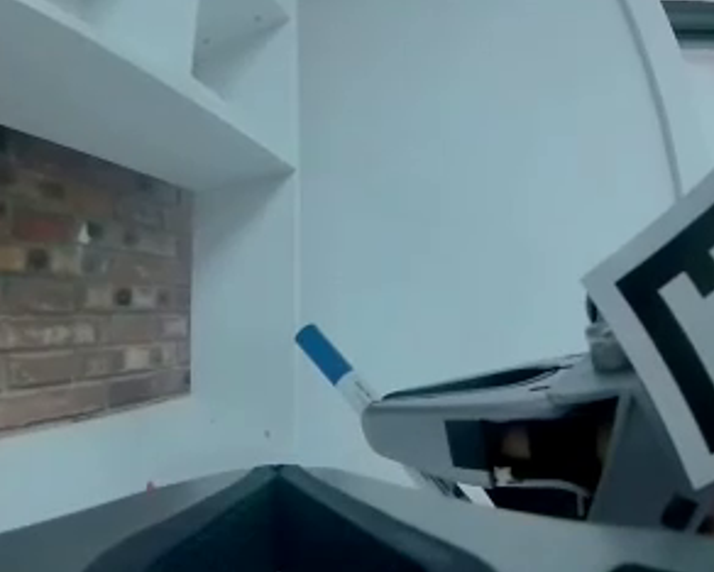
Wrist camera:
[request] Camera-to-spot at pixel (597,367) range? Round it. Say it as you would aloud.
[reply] five inches
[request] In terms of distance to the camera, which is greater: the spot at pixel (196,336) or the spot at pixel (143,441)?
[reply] the spot at pixel (196,336)
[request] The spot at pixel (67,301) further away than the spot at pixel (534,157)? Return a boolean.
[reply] false
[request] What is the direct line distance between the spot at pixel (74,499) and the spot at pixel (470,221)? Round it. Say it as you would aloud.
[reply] thirty-two inches
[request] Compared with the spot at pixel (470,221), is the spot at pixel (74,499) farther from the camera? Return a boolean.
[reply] false
